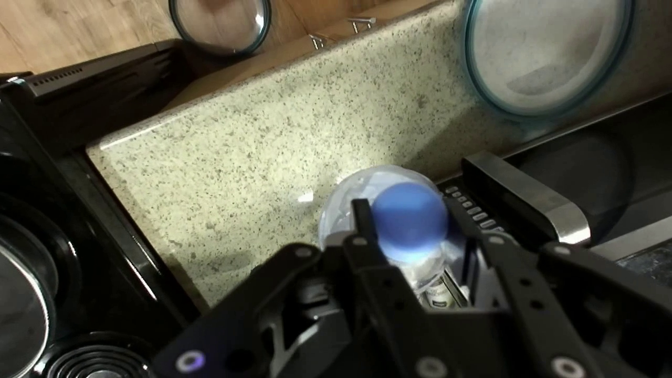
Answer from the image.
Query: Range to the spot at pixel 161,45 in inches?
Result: ~41.1 in.
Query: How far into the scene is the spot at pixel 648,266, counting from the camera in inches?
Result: ~14.2 in.
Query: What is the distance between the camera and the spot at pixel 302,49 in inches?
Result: ~35.1 in.
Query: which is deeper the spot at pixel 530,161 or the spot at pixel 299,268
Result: The spot at pixel 530,161.
